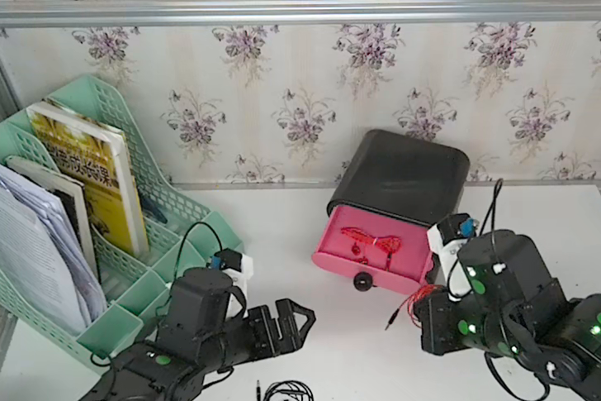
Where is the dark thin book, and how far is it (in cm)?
(68, 191), 92.9 cm
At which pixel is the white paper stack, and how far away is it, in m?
(24, 224), 0.848 m
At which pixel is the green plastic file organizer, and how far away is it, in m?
(180, 245), 1.027 m
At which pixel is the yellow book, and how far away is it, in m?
(95, 154), 0.933 m
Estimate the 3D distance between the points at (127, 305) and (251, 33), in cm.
49.7
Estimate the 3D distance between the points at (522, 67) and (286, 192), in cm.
50.8
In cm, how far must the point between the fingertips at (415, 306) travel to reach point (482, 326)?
15.8
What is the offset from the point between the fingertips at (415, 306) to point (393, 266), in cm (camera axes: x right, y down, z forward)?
-0.2, -4.2, 19.6
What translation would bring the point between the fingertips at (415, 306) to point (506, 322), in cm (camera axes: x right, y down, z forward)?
4.3, -0.9, -22.1
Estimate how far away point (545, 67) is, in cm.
108.0
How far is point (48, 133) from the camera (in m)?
0.96
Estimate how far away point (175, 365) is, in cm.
62.0
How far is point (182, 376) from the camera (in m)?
0.62
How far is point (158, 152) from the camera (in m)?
1.20
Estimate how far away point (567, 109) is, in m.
1.15
